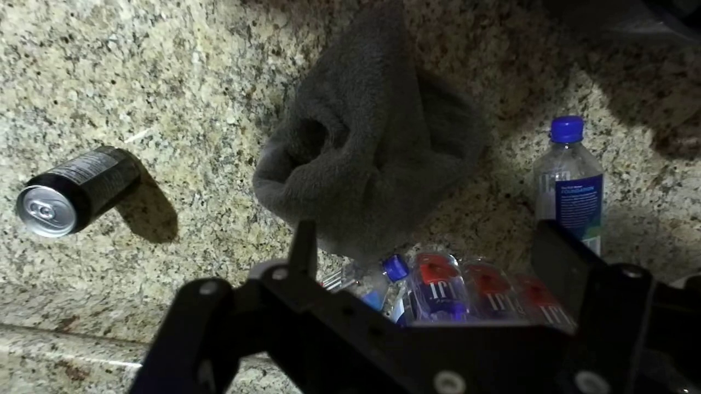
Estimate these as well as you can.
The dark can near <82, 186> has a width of 6.4 cm.
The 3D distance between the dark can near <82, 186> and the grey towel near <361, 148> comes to 27.7 cm.
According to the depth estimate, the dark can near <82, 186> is 39.2 cm from the camera.
